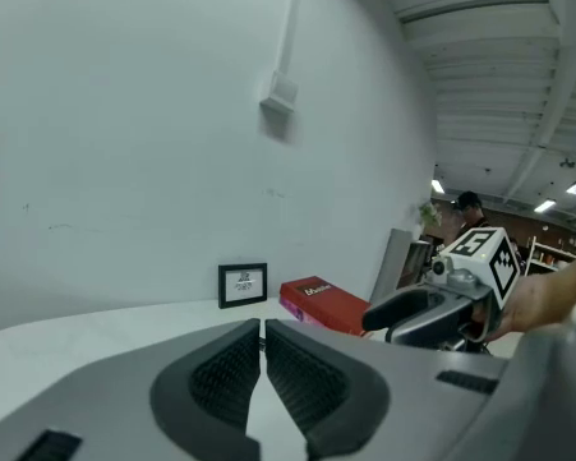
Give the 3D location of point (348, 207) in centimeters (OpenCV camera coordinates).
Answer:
(24.9, -9.4, 79.5)

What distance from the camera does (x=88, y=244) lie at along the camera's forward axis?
10.43 inches

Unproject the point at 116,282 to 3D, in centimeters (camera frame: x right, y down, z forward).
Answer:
(-36.9, 11.9, 31.5)

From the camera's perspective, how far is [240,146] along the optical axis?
44.0cm

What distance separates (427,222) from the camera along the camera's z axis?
135.8cm

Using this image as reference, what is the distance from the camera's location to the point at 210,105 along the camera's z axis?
0.366 meters

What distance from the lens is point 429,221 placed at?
133.6cm

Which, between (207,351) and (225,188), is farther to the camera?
(225,188)

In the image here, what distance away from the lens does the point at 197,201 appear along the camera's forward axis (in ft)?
1.323

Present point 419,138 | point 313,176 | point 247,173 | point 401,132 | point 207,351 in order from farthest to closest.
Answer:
1. point 419,138
2. point 401,132
3. point 313,176
4. point 247,173
5. point 207,351

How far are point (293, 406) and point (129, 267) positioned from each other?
429 mm

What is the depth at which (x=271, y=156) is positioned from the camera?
0.504 meters

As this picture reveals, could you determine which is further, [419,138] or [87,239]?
[419,138]

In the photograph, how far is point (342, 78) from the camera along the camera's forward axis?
626 millimetres

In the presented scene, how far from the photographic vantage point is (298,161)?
57.0cm

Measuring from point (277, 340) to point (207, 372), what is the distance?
1.62 inches

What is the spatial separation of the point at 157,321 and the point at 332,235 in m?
0.651

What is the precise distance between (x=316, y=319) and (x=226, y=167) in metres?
0.435

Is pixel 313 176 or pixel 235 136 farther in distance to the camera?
pixel 313 176

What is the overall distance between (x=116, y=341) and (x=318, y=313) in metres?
0.444

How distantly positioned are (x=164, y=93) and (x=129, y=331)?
497 mm

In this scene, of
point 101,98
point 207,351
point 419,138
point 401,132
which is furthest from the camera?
point 419,138

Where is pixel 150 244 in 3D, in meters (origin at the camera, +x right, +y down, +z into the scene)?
(-0.298, 0.032, 0.353)
